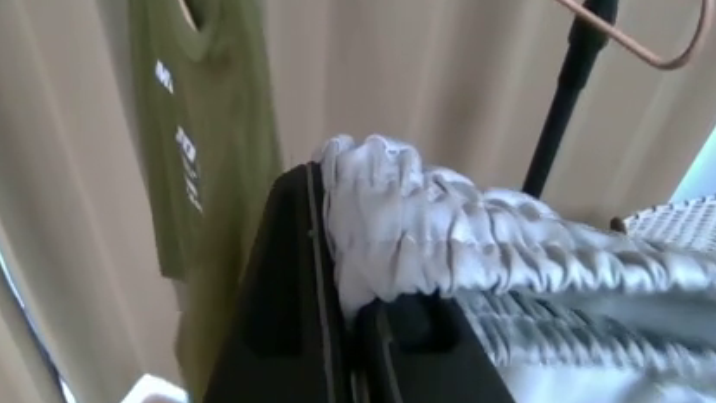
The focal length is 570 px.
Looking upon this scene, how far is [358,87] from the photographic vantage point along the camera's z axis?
712 millimetres

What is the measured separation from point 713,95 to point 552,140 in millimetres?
625

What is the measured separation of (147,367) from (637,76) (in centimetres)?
91.6

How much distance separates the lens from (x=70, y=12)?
0.495 metres

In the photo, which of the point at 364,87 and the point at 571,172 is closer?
the point at 364,87

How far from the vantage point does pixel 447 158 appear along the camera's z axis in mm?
868

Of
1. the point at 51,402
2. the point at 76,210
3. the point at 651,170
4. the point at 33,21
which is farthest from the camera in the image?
the point at 651,170

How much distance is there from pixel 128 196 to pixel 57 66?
188mm

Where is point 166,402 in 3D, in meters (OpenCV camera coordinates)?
(-0.355, 0.374, 1.004)

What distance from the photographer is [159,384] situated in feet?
3.195

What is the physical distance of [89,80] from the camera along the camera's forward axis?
545mm

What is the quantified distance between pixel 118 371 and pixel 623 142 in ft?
3.083

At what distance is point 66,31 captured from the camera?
0.505 m

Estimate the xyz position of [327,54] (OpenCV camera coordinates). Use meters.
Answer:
(-0.037, -0.171, 0.658)

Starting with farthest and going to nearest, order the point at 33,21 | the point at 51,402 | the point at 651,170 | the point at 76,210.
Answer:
the point at 651,170 > the point at 51,402 > the point at 76,210 > the point at 33,21

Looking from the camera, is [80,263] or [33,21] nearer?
[33,21]

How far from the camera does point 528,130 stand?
2.980ft

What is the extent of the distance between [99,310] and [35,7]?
0.448 meters

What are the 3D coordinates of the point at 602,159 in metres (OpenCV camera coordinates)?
(0.422, -0.072, 1.044)

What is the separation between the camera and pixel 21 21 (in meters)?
0.481

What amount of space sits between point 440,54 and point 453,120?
0.118 metres

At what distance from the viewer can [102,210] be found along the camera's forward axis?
656 mm
